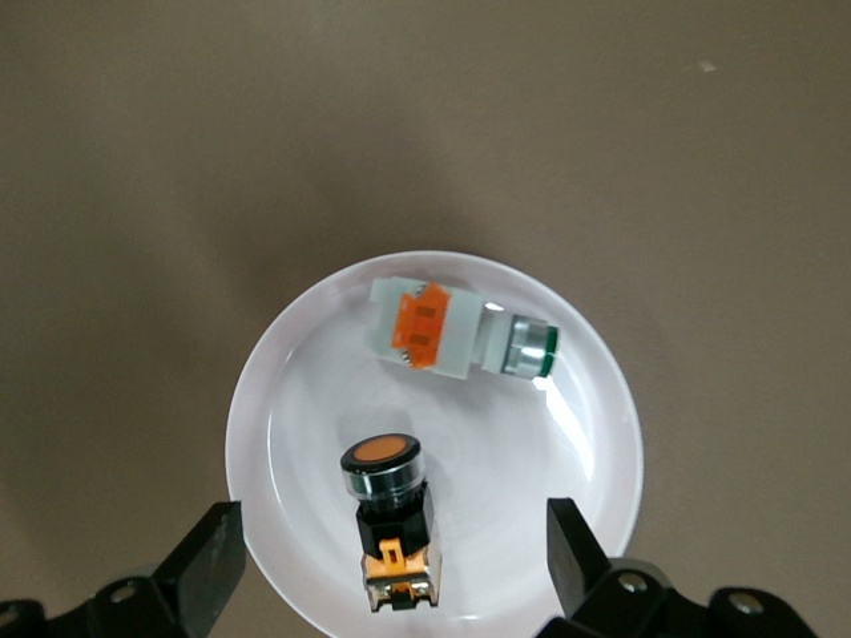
the orange switch actual length - 3 in
3D distance between the small white plate at (x=286, y=398) and the orange switch at (x=390, y=513) - 3 in
proximity winner the orange switch vs the small white plate - the orange switch
